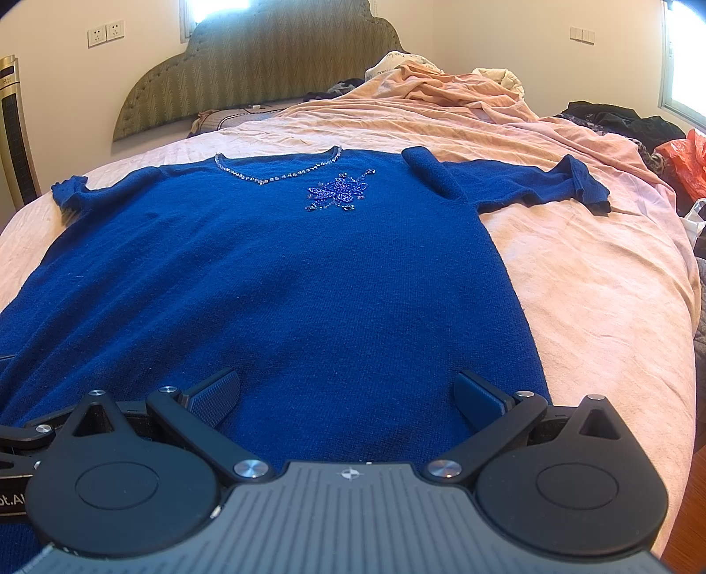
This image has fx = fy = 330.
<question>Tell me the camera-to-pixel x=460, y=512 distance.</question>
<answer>Around 0.044 metres.</answer>
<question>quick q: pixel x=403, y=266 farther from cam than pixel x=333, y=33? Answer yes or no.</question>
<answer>No.</answer>
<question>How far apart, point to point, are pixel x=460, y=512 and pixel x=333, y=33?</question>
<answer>Around 2.068 metres.</answer>
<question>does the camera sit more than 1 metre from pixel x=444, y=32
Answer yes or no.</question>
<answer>Yes.</answer>
